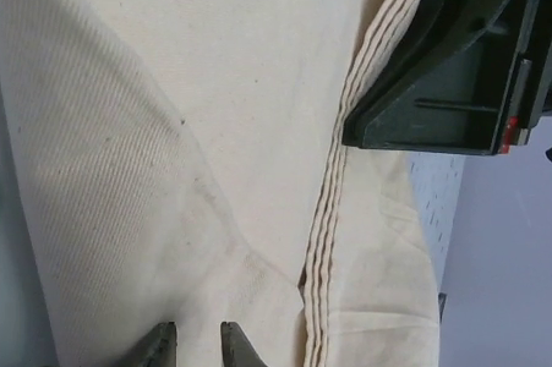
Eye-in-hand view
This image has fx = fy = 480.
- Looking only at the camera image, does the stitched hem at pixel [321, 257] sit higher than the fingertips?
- yes
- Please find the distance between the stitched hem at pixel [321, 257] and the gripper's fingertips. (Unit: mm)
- 117 mm
